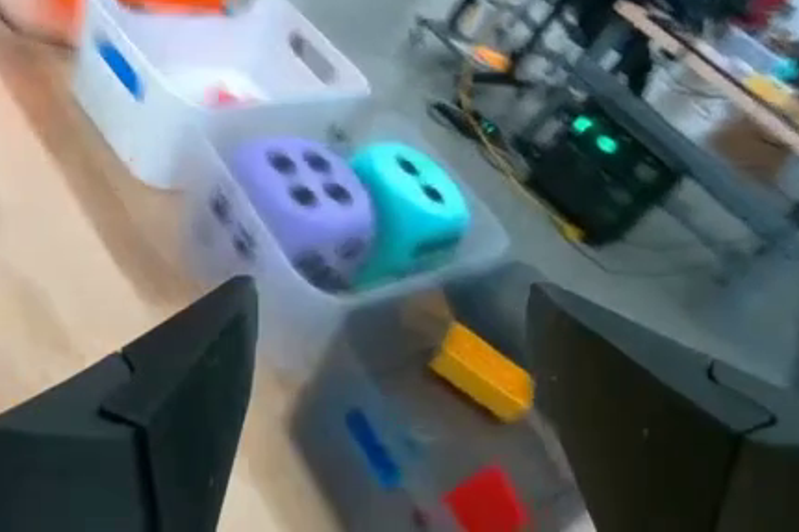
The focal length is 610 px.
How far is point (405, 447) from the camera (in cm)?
25.4
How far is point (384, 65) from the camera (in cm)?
306.7
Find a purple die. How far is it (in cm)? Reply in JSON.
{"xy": [297, 180], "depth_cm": 34.4}
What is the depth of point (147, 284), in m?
0.349
